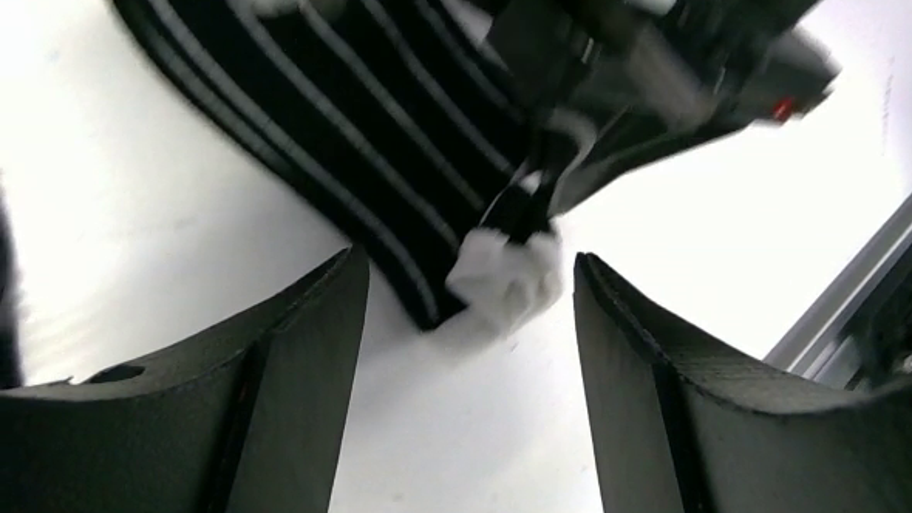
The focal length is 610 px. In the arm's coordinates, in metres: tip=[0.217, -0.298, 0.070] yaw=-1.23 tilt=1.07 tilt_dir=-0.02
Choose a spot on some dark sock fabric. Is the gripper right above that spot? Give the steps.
Dark sock fabric: at (376, 110)
Spot straight below the gripper: (382, 256)
Gap right in the image ≈ -0.005 m
Gap up in the image ≈ 0.046 m
Image right, in the arm's axes = (cos(yaw), sin(yaw)) = (cos(-1.23), sin(-1.23)) = (0.334, -0.942)
Image up, in the arm's axes = (-sin(yaw), cos(yaw)) = (0.942, 0.334)
Move = gap right × image right + gap up × image up = -0.005 × (0.334, -0.942) + 0.046 × (0.942, 0.334) = (0.042, 0.020) m
Target = tip + move = (0.217, -0.298) + (0.042, 0.020) = (0.259, -0.278) m
Length of the move = √(0.042² + 0.020²) = 0.047 m
Lined up (within 0.02 m)? 0.047 ≥ 0.02, so no
